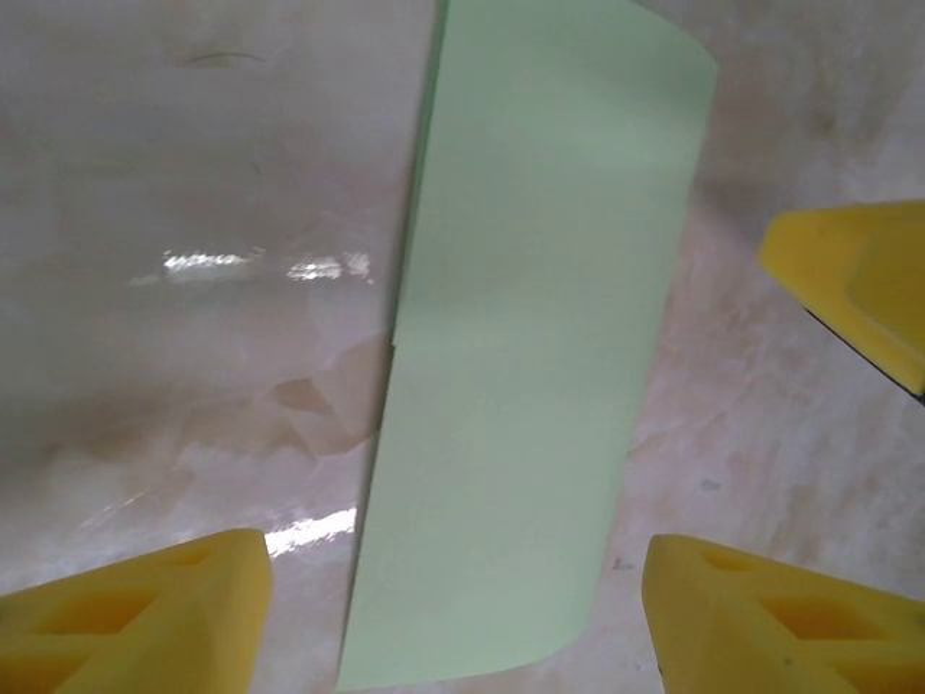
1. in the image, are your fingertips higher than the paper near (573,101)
no
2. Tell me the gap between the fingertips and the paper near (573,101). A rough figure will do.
12 centimeters
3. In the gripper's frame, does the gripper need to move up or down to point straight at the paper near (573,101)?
up
